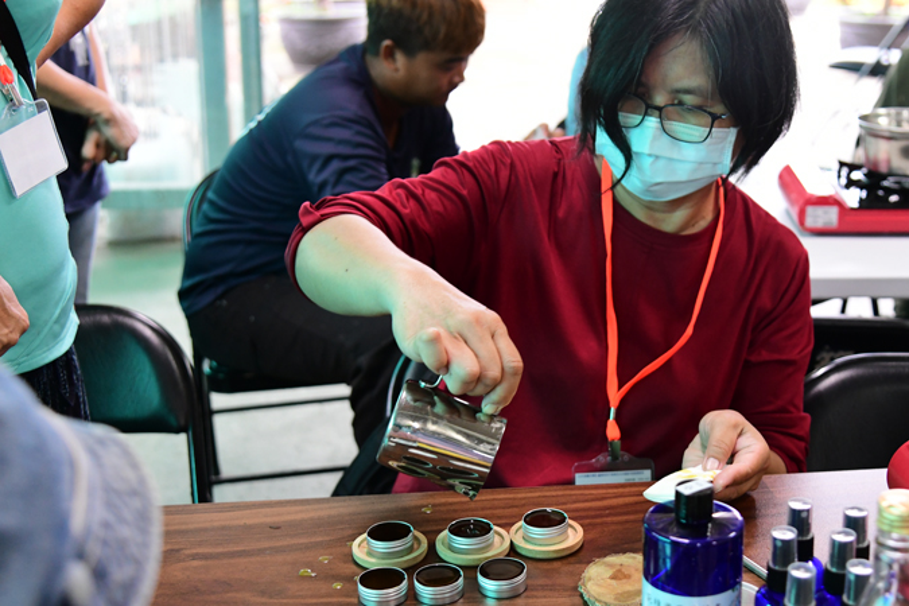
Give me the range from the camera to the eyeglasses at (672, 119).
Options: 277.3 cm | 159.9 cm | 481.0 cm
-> 159.9 cm
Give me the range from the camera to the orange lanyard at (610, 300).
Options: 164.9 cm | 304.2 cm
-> 164.9 cm
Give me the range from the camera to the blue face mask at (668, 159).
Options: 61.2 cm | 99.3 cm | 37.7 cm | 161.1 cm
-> 161.1 cm
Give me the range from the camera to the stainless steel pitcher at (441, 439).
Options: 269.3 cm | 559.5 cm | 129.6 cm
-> 129.6 cm
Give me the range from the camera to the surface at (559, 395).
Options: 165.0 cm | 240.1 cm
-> 165.0 cm
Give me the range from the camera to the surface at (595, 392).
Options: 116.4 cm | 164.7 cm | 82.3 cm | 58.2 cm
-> 164.7 cm
